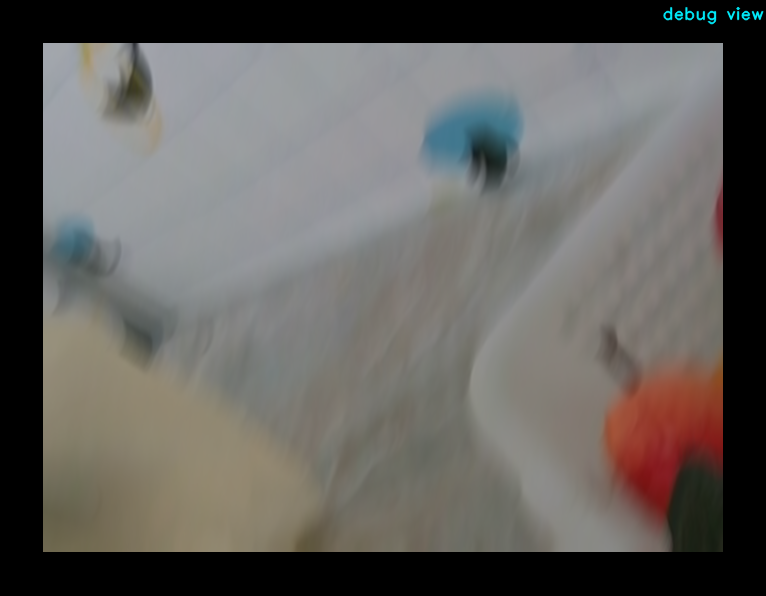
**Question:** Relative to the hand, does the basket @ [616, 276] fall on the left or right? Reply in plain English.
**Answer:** Right, as far as I can tell.

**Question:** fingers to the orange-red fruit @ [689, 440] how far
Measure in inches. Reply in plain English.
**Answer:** 4.9 inches away.

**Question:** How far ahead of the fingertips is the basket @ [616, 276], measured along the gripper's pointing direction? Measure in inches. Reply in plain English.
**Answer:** Still 5.9 inches.

